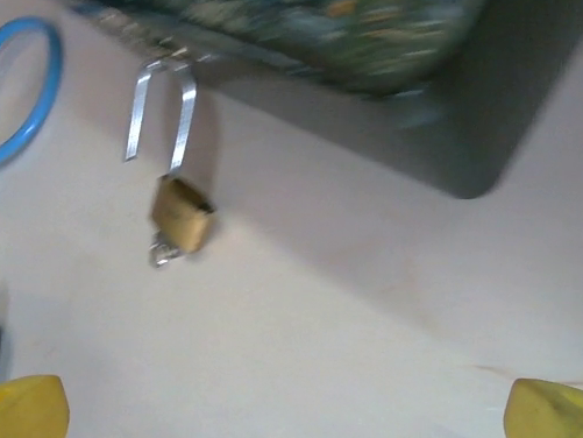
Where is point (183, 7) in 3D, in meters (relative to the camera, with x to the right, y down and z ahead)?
(-0.031, -0.060, 0.131)

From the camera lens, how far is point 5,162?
34.6cm

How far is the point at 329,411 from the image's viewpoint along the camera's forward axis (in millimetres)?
168

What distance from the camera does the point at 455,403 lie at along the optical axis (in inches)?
5.80

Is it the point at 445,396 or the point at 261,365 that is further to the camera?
the point at 261,365

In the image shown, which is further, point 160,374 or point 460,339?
point 160,374

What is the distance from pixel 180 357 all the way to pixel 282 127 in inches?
4.60

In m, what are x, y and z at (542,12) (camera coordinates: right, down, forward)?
(0.062, -0.051, 0.115)

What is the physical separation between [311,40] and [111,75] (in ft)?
0.769

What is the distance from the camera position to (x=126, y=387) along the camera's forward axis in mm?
226

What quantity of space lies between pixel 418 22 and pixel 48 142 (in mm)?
302

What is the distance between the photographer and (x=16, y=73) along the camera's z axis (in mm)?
370

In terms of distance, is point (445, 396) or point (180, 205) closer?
point (445, 396)

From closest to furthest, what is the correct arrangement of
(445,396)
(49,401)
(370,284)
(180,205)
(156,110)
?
(49,401), (445,396), (370,284), (180,205), (156,110)

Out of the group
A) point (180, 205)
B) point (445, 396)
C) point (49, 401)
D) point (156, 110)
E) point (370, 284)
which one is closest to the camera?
point (49, 401)

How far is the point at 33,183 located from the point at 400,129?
0.297m

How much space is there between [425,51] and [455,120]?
2.2 cm

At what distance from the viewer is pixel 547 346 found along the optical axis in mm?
138

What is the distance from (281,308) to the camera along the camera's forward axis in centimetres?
19.0

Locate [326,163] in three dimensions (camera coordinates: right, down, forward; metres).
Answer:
(0.015, -0.023, 0.195)

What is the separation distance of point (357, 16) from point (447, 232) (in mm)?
90

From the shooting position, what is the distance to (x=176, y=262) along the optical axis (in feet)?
0.746

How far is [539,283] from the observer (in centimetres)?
14.3
